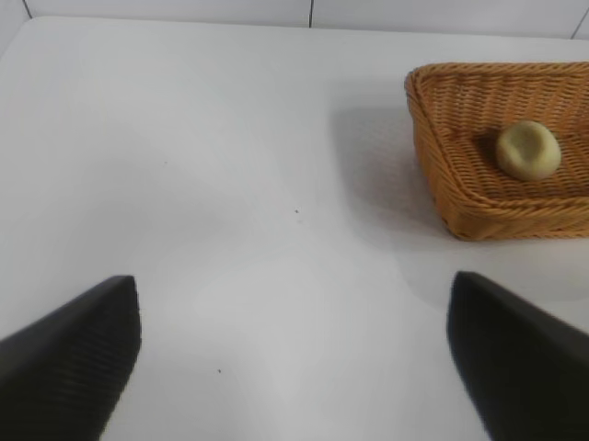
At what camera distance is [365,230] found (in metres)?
0.46

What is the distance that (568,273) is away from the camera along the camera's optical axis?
17.50 inches

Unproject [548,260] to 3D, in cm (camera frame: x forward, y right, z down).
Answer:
(45.2, 23.5, 4.9)

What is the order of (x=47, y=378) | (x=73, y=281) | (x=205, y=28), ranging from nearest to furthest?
(x=47, y=378) < (x=73, y=281) < (x=205, y=28)

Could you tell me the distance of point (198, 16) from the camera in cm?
67.1

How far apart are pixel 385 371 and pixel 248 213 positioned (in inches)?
7.60

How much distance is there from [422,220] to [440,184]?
0.06m

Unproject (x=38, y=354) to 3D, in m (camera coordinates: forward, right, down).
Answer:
(0.080, -0.044, 0.025)

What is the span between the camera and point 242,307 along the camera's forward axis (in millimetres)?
403

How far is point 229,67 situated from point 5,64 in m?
0.27

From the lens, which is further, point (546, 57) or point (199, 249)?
point (546, 57)

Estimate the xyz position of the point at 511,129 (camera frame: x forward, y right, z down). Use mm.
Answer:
(506, 223, -84)

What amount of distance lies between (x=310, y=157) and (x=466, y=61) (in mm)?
293

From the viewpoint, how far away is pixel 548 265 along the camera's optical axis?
0.45 m

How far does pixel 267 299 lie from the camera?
1.342 ft

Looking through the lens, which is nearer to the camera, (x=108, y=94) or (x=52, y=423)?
(x=52, y=423)

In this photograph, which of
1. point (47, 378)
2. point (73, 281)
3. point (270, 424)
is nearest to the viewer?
point (47, 378)

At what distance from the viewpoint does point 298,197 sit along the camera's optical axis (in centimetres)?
48.3

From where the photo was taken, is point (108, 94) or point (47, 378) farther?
point (108, 94)

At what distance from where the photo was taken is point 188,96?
1.871ft

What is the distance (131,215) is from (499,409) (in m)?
0.41

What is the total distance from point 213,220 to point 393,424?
236mm

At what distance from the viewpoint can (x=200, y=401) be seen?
1.159ft
